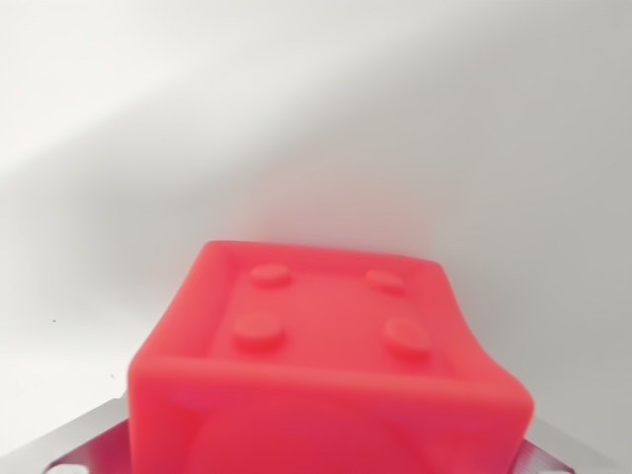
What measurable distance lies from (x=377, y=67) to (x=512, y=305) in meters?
0.064

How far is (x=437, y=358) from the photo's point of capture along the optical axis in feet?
0.253

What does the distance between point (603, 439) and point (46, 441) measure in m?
0.131

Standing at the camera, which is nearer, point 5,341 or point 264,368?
point 264,368

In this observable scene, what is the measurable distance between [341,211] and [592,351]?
0.072 metres

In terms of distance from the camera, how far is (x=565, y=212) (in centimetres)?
11.5

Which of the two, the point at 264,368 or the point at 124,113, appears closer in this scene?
the point at 264,368

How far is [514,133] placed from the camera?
11.0 centimetres

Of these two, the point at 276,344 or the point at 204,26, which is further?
the point at 204,26

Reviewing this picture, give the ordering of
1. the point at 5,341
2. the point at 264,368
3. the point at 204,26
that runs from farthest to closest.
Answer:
the point at 5,341 > the point at 204,26 > the point at 264,368

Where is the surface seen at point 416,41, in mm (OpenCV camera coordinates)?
(19, -41, 104)

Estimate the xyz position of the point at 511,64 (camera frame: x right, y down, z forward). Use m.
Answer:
(0.039, -0.036, 0.106)

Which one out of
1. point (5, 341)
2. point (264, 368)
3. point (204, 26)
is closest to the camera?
point (264, 368)

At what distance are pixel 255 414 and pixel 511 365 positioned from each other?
0.265ft

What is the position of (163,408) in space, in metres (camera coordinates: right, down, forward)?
(-0.022, 0.023, 0.069)

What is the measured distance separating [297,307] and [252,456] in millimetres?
24

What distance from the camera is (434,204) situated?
0.114 m

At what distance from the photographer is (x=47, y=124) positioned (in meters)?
0.109

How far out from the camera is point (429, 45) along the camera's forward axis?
104mm

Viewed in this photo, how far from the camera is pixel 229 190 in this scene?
0.113 meters

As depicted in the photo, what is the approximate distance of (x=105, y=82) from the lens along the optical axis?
10.6cm

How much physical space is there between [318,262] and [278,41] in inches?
1.82

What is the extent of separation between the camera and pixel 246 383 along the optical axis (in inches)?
2.66
